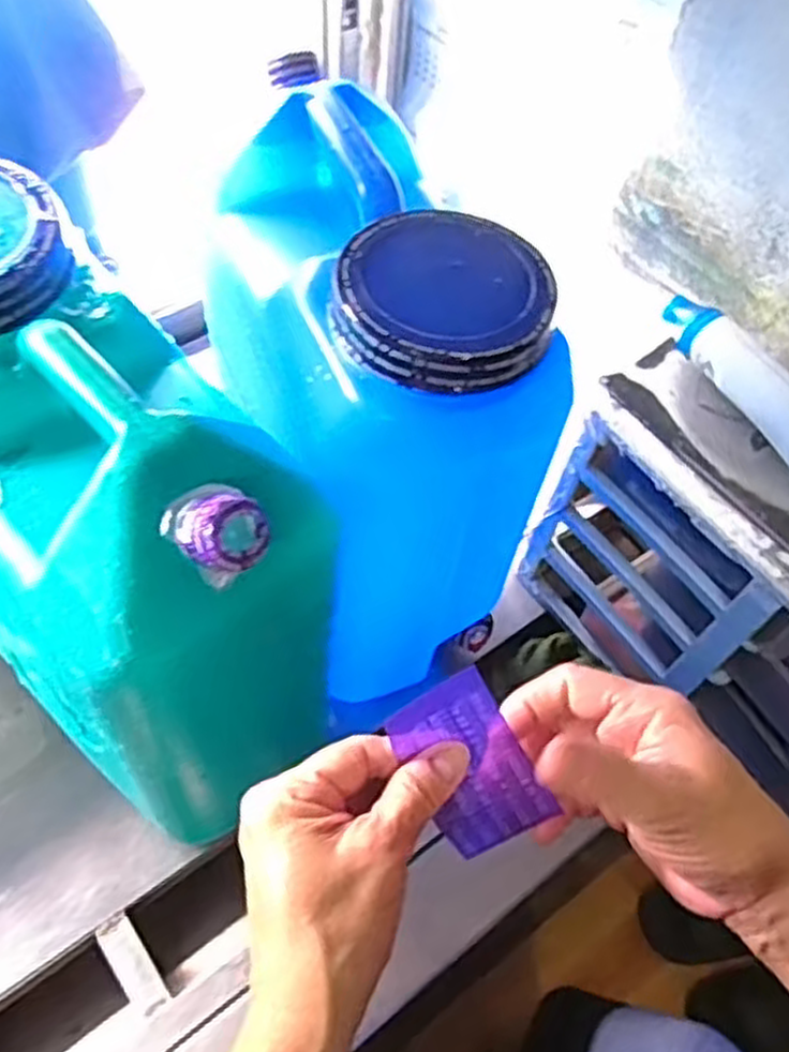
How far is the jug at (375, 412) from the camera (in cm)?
61.2
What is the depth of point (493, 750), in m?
0.350
